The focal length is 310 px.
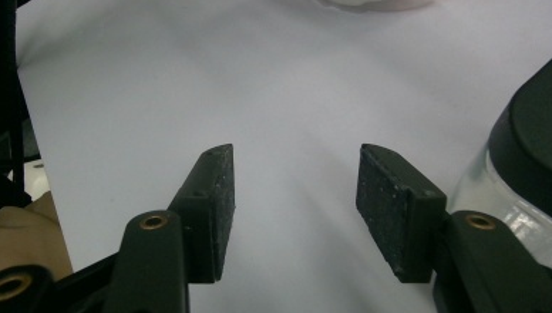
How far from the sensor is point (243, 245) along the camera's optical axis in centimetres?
15.7

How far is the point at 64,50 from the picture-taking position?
29.1 cm

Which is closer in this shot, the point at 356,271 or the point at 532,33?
the point at 356,271

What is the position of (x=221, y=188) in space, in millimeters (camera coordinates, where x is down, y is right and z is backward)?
(9, -15, -85)

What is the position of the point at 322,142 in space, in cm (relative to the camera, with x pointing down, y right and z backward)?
(-0.8, 2.6, -17.4)

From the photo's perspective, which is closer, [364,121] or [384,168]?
[384,168]

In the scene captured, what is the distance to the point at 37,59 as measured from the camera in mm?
296

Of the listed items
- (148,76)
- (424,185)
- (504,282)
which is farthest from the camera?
(148,76)

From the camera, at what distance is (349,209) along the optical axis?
6.01 inches

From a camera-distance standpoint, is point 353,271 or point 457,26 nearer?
point 353,271

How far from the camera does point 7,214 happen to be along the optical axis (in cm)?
25.9

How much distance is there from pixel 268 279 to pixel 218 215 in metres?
0.08

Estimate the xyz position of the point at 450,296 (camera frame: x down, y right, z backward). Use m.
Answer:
(0.029, 0.036, -0.064)

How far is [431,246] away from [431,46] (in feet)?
0.51

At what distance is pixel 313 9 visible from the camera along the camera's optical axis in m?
0.23

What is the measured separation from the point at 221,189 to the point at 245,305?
0.08m

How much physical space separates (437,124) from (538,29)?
0.280 feet

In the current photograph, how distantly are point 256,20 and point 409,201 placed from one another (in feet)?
0.69

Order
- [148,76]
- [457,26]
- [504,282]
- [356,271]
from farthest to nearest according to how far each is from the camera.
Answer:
[148,76] > [457,26] > [356,271] > [504,282]

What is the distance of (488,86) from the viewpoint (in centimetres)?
16.6

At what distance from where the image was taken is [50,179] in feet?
0.70

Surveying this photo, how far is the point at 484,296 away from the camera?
0.168 feet

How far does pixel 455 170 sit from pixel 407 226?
3.69 inches
